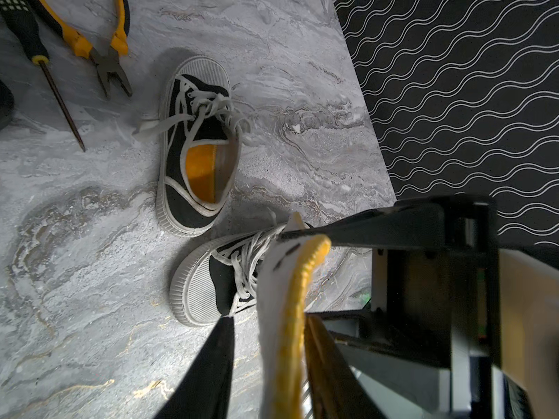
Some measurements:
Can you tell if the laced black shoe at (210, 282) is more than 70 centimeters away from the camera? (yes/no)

no

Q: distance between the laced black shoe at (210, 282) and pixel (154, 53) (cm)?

About 30.7 centimeters, straight-line.

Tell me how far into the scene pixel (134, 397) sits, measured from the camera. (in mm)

Somewhere near 272 millimeters.

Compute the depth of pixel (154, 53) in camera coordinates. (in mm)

316 millimeters.

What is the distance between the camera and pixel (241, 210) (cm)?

I'd estimate 37.7 centimeters.

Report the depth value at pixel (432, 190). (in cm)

Close to 63.5 centimeters.

